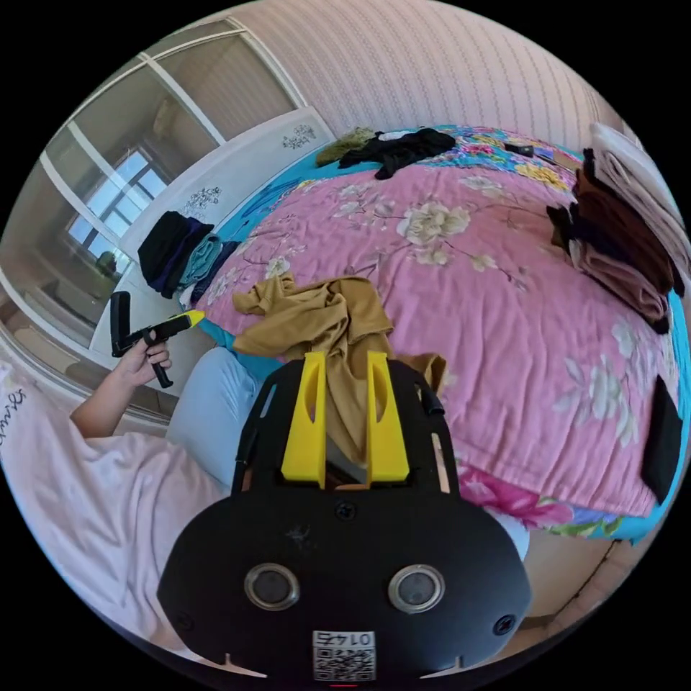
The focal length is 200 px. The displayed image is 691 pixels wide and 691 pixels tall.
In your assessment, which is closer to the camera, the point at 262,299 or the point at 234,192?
the point at 262,299

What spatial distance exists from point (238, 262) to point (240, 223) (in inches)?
21.38

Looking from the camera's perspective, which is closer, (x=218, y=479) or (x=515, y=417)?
(x=515, y=417)

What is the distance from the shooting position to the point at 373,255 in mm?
383

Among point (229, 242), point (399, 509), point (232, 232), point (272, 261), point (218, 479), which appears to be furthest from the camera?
point (232, 232)

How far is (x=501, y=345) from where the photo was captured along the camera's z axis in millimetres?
224

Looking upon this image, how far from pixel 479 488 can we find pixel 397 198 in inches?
25.94

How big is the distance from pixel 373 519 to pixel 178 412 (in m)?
0.493

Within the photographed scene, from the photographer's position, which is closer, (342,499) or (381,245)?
(342,499)

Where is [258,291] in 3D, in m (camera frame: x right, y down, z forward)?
(-0.213, -0.146, 0.442)

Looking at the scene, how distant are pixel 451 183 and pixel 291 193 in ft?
2.634

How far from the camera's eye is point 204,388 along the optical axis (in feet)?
1.275

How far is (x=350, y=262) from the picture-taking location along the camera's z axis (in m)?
0.398

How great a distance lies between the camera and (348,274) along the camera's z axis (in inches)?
15.14

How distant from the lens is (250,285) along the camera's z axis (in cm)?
51.8

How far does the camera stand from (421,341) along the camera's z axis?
27.2 cm

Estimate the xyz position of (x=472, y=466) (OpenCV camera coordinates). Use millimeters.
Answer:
(157, 143, 199)

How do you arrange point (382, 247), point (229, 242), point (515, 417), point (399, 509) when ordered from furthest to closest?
point (229, 242) > point (382, 247) > point (515, 417) > point (399, 509)

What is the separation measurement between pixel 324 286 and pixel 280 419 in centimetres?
31.4

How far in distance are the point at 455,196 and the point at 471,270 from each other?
0.286 meters

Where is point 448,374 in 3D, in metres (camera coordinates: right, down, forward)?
(0.131, 0.029, 0.240)

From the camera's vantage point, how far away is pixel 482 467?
0.192 meters

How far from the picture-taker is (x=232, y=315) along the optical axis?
49.6cm
